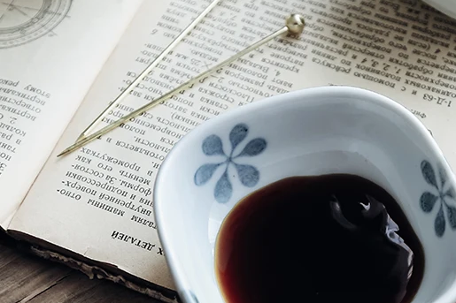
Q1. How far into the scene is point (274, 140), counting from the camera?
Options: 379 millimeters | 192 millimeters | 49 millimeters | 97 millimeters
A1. 379 millimeters

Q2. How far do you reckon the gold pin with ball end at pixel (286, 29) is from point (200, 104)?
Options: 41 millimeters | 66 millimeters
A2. 41 millimeters

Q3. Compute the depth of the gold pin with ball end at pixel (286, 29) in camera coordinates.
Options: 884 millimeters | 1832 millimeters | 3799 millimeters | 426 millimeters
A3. 426 millimeters

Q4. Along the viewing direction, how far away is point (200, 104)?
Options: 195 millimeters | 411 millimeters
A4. 411 millimeters

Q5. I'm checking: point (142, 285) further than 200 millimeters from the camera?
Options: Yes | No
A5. Yes

